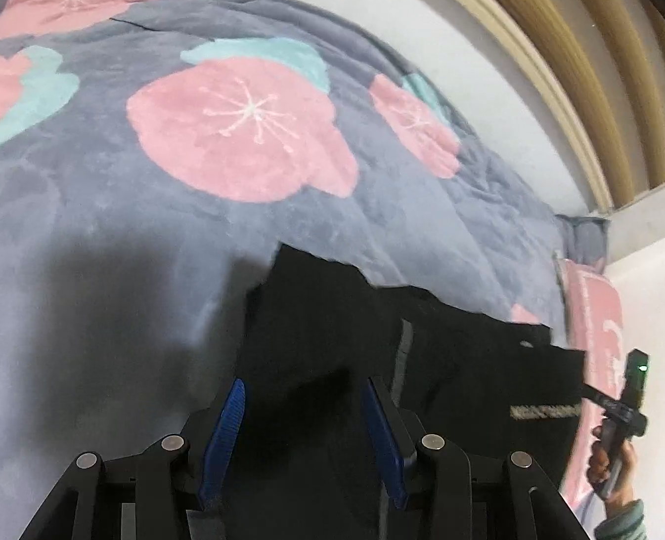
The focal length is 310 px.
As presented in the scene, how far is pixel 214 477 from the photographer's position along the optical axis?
64mm

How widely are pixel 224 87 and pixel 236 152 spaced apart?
92 mm

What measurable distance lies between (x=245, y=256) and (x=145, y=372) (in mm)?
101

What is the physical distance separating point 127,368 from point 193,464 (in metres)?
0.106

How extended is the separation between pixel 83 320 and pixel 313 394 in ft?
0.439

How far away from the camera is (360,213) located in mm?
291

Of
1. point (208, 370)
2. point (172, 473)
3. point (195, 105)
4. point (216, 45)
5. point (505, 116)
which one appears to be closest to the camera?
point (172, 473)

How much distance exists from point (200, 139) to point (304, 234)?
117 millimetres

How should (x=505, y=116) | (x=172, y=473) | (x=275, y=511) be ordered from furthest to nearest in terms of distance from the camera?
(x=505, y=116)
(x=275, y=511)
(x=172, y=473)

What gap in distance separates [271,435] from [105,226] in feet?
0.521

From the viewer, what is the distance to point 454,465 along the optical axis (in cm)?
6.1

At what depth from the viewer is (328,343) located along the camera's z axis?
0.151m

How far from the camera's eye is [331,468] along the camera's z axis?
0.126 metres

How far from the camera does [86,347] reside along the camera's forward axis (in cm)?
12.3

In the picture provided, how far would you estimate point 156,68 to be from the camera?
0.217 m

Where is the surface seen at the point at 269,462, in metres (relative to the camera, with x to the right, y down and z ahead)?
(-0.029, 0.093, 0.125)

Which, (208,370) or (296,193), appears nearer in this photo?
(208,370)

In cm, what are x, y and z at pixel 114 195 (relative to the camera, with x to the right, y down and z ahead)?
(-14.1, -5.4, 16.0)

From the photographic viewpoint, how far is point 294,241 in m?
0.231

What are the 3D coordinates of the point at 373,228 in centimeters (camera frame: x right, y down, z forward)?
(4.0, -4.1, 29.4)

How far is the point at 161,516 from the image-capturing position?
0.040m

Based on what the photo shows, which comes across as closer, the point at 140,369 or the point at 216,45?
the point at 140,369
